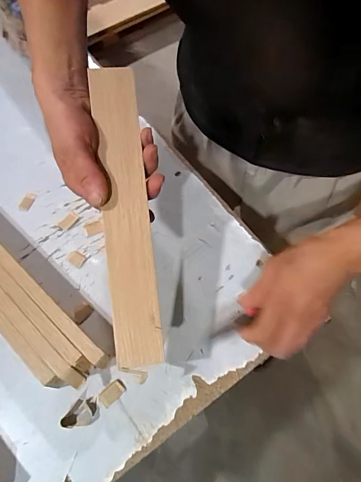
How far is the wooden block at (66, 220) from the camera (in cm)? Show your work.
Edges: (60, 228), (76, 214)
True size ≈ 3.0 cm
Apparent size = √((76 - 60)² + (228 - 214)²) = 21 px
Focal length ≈ 350 px
Depth = focal length × true size / apparent size = 350 × 3.0 / 21 = 50.0 cm
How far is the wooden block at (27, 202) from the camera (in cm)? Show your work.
Edges: (32, 193), (22, 210)
True size ≈ 2.9 cm
Apparent size = √((32 - 22)² + (210 - 193)²) = 20 px
Depth = focal length × true size / apparent size = 350 × 2.9 / 20 = 50.8 cm
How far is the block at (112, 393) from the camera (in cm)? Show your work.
Edges: (122, 382), (100, 404)
True size ≈ 3.5 cm
Apparent size = √((122 - 100)² + (404 - 382)²) = 31 px
Depth = focal length × true size / apparent size = 350 × 3.5 / 31 = 39.5 cm
